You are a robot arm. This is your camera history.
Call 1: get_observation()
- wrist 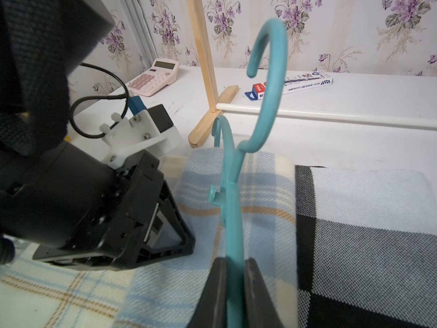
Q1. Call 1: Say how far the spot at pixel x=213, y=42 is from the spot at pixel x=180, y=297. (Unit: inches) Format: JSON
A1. {"value_in": 25.5}

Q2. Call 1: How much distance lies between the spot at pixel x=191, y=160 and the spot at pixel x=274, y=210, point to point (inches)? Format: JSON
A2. {"value_in": 5.5}

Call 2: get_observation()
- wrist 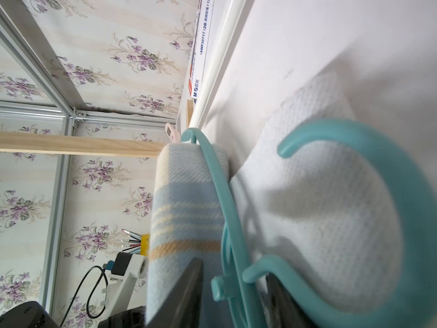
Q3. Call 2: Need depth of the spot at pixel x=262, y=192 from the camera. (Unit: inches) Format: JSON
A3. {"value_in": 4.3}

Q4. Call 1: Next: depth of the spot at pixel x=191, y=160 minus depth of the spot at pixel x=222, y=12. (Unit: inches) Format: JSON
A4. {"value_in": -10.4}

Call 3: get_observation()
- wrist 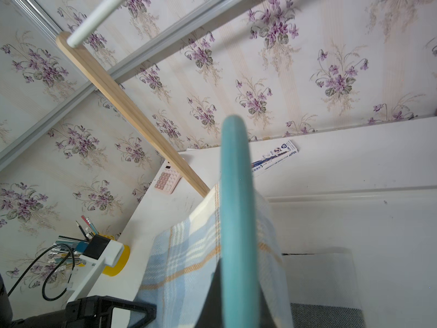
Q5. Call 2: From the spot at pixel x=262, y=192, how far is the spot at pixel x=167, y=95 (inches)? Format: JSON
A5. {"value_in": 25.8}

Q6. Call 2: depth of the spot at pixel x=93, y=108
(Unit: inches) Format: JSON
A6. {"value_in": 30.2}

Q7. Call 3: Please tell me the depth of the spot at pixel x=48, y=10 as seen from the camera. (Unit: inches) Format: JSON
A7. {"value_in": 23.9}

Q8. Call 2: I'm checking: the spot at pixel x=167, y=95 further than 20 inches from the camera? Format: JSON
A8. {"value": true}

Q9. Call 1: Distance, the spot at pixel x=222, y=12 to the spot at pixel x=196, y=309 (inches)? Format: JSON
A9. {"value_in": 26.0}

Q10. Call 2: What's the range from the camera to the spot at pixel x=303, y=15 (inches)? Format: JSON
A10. {"value_in": 3.4}

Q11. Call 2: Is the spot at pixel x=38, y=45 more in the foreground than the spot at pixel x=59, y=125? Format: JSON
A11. {"value": true}

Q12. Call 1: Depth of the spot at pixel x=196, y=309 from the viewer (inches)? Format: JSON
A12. {"value_in": 2.6}

